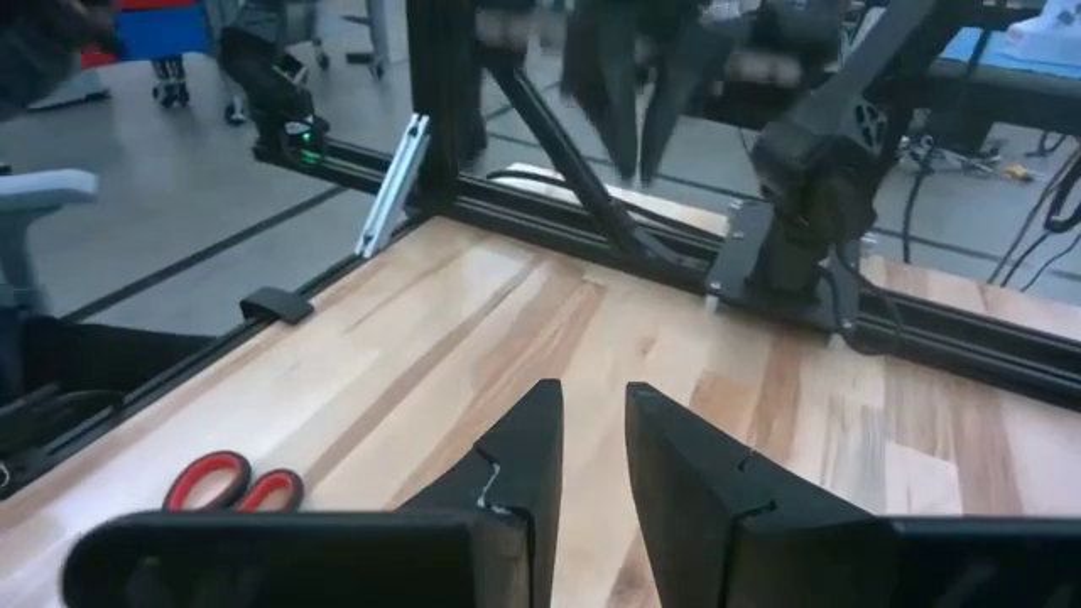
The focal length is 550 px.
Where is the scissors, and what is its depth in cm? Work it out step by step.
Position in the image: (245, 495)
Edge pixels: (176, 481), (301, 481)
Size in the image = 301 - 176 = 125 px
Physical size ≈ 7.0 cm
Depth = focal length × physical size / size in the image = 550 × 7.0 / 125 = 30.8 cm
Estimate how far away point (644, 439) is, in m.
0.090
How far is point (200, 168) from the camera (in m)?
2.620
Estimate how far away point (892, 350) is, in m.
0.450
